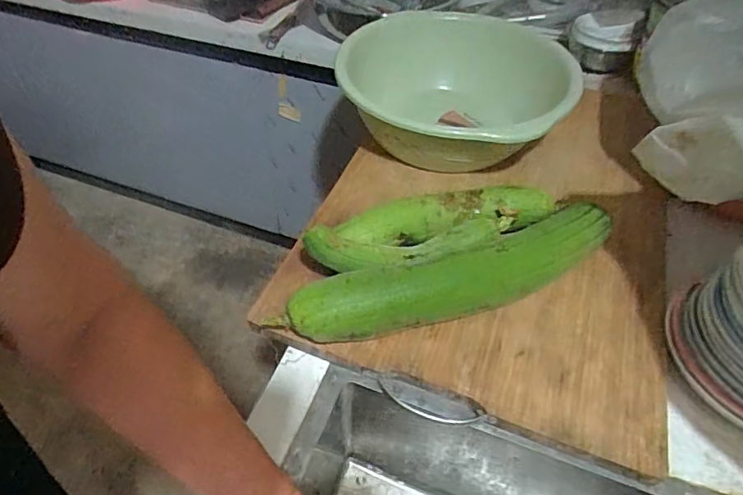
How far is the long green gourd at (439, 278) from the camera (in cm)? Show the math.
Edge pixels: (263, 325), (611, 221)
True size: about 39.6 cm
Size in the image = sqrt((611 - 263)^2 + (325 - 221)^2) = 363 px
Focal length: about 490 px
Depth = focal length * true size / size in the image = 490 * 39.6 / 363 = 53.5 cm
